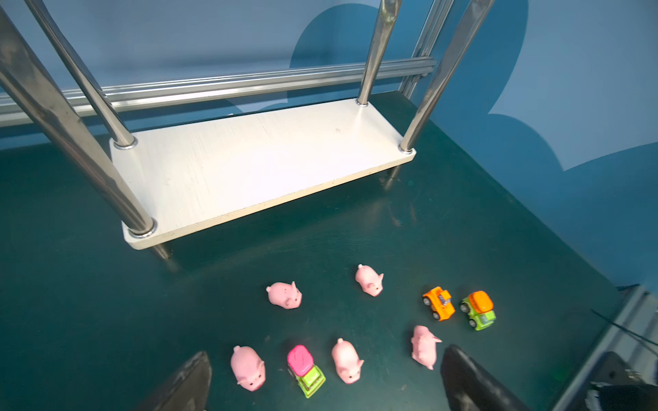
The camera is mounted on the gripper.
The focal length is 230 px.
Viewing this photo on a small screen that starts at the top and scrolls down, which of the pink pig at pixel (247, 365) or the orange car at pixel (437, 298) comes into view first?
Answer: The orange car
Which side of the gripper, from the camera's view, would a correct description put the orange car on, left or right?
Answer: Right
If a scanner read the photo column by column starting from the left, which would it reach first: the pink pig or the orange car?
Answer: The pink pig
